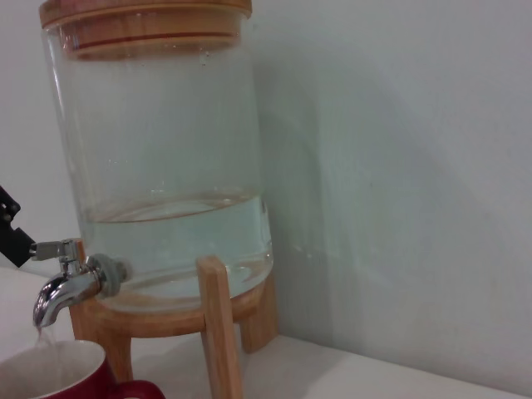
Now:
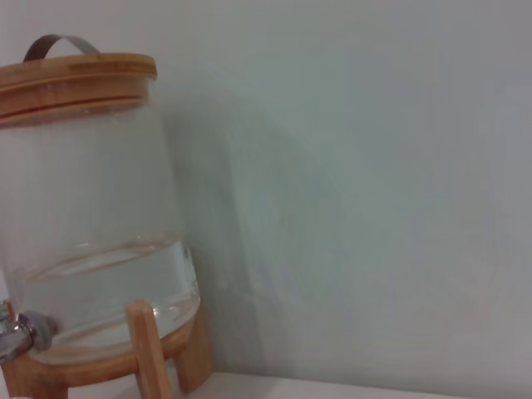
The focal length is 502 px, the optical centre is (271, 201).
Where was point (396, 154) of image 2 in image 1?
[520, 123]
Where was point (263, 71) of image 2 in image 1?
[370, 14]
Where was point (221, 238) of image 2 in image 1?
[299, 198]
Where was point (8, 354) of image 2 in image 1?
[76, 296]
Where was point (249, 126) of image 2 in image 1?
[345, 78]
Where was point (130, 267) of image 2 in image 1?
[205, 220]
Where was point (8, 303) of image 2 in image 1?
[79, 244]
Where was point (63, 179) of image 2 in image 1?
[144, 120]
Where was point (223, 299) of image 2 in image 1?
[294, 263]
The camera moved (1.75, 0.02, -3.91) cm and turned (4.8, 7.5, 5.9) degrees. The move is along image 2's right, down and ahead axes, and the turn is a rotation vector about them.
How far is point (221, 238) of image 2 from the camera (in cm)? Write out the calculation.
Match in image 1: (299, 198)
Lens distortion: small
With the camera's turn undone = (299, 198) rotated by (-4.8, -7.5, -5.9) degrees = (235, 241)
Disparity in x = 235 - 221 = 14 px
Pixels from centre = 235 - 271 = -36 px
Depth = (focal length * move right - pixels from centre * move ahead) / disparity = (502 * 1.75 - (-36) * (-3.91)) / 14 = (878.5 - 140.76) / 14 = 737.74 / 14 = 52.7 cm
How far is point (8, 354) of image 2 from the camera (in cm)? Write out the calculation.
Match in image 1: (76, 296)
Lens distortion: small
With the camera's turn undone = (76, 296) rotated by (-4.8, -7.5, -5.9) degrees = (5, 373)
Disparity in y = 373 - 354 = 19 px
Pixels from centre = 373 - 201 = 172 px
Depth = (focal length * move down - pixels from centre * move ahead) / disparity = (502 * 0.02 - 172 * (-3.91)) / 19 = (10.04 - (-672.52)) / 19 = 682.56 / 19 = 35.9 cm
